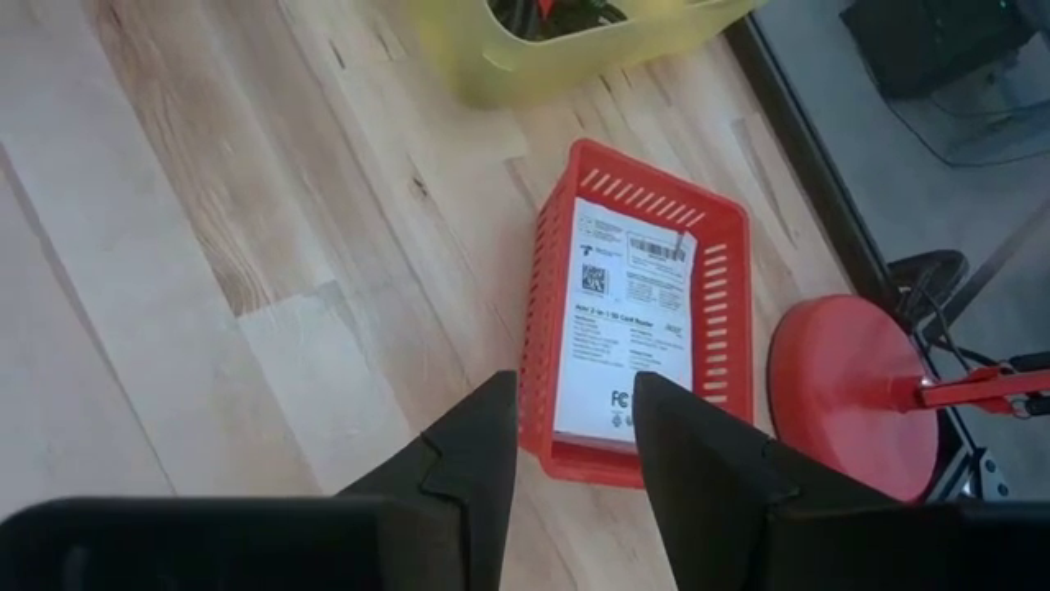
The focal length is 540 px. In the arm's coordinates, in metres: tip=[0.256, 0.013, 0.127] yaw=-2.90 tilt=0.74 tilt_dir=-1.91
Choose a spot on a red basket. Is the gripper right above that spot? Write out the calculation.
Red basket: pixel (722, 330)
Spot straight below the gripper: (402, 409)
Error right in the image ≈ 0.156 m
Error up in the image ≈ 0.042 m
Image right, in the arm's axes = (cos(yaw), sin(yaw)) = (cos(-2.90), sin(-2.90)) = (-0.971, -0.239)
Image up, in the arm's axes = (-sin(yaw), cos(yaw)) = (0.239, -0.971)
Move = error right * image right + error up * image up = 0.156 * (-0.971, -0.239) + 0.042 * (0.239, -0.971) = (-0.141, -0.078) m
New position = tip + move = (0.256, 0.013) + (-0.141, -0.078) = (0.115, -0.065) m
Length of the move = sqrt((-0.141)^2 + (-0.078)^2) = 0.161 m
Lined up (within 0.02 m)? 0.161 >= 0.02, so no
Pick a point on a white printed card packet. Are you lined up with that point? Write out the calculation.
White printed card packet: pixel (632, 320)
Spot straight below the gripper: (402, 409)
Error right in the image ≈ 0.103 m
Error up in the image ≈ 0.044 m
Image right, in the arm's axes = (cos(yaw), sin(yaw)) = (cos(-2.90), sin(-2.90)) = (-0.971, -0.239)
Image up, in the arm's axes = (-sin(yaw), cos(yaw)) = (0.239, -0.971)
Move = error right * image right + error up * image up = 0.103 * (-0.971, -0.239) + 0.044 * (0.239, -0.971) = (-0.089, -0.067) m
New position = tip + move = (0.256, 0.013) + (-0.089, -0.067) = (0.167, -0.054) m
Length of the move = sqrt((-0.089)^2 + (-0.067)^2) = 0.111 m
Lined up (within 0.02 m)? 0.111 >= 0.02, so no
